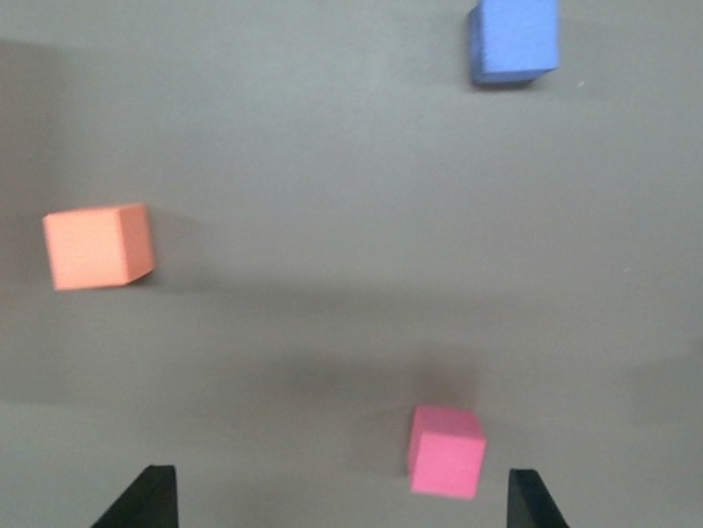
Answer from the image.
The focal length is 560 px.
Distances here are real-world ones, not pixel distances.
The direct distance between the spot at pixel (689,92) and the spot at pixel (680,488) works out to 39.7 cm.
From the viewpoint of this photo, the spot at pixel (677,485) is 56.0 cm away.
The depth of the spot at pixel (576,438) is 55.4 cm.
